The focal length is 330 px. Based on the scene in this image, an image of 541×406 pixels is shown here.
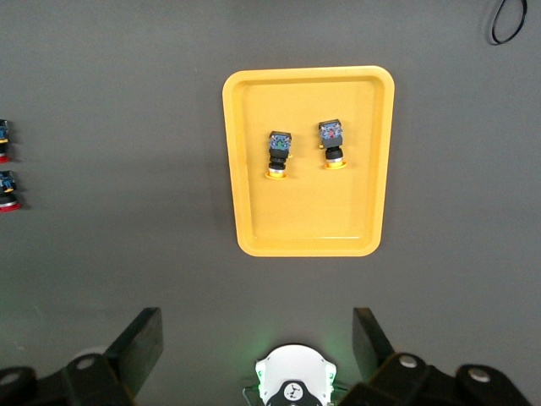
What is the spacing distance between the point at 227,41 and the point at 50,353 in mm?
872

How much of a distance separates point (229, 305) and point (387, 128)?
487 mm

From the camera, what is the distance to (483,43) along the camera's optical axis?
486mm

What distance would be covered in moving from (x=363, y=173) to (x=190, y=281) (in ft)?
1.385

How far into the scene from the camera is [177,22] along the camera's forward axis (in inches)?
20.02

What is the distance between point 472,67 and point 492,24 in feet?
0.193

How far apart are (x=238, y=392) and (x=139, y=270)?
41.3 centimetres

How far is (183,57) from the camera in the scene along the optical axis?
529 millimetres

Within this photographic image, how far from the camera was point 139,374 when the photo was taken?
0.128 meters

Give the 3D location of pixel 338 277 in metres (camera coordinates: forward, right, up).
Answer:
(0.671, 0.135, -0.151)

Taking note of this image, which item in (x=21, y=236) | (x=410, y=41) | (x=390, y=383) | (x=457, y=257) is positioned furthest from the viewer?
(x=21, y=236)

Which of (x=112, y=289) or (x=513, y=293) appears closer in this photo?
(x=513, y=293)

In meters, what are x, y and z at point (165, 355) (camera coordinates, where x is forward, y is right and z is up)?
(0.800, -0.265, -0.373)

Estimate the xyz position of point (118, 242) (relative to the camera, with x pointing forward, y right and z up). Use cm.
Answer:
(67.8, -32.1, -7.9)

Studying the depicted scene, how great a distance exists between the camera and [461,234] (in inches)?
24.10

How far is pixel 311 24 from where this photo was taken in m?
0.495

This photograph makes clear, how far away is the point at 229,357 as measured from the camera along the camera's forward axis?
78.5 cm

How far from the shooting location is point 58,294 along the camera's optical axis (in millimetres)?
749

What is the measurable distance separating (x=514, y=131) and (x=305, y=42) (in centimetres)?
37.1

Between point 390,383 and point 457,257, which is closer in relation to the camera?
point 390,383

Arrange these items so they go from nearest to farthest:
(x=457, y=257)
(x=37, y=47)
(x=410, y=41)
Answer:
1. (x=410, y=41)
2. (x=37, y=47)
3. (x=457, y=257)

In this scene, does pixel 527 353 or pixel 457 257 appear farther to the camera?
pixel 527 353

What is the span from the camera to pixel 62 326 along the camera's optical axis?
2.584 feet
